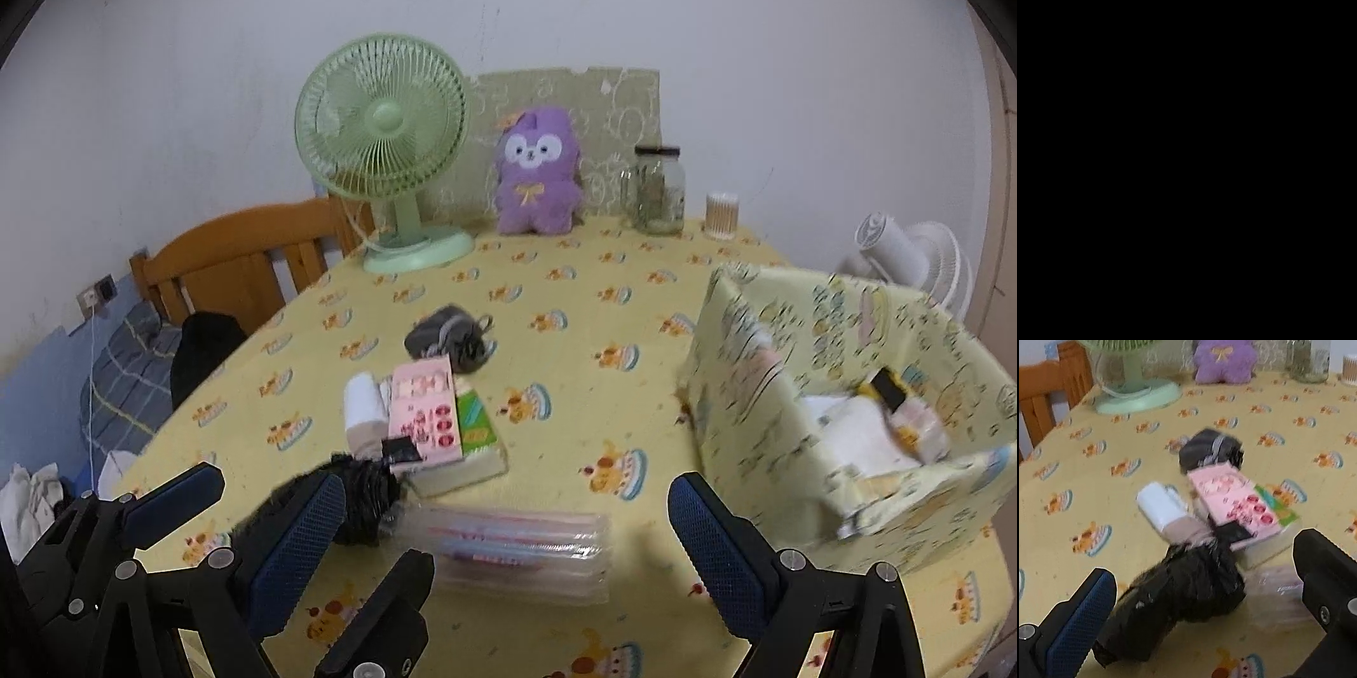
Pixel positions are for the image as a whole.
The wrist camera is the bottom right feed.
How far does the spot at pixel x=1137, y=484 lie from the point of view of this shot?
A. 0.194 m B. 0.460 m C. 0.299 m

C

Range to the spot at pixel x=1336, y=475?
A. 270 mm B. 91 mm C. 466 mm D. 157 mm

A

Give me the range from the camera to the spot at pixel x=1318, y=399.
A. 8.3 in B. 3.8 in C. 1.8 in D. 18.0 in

D

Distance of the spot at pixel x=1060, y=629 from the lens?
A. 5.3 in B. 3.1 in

B

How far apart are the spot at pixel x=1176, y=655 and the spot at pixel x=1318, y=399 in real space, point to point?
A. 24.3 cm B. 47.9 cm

B

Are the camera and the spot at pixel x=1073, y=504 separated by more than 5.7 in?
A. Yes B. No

A

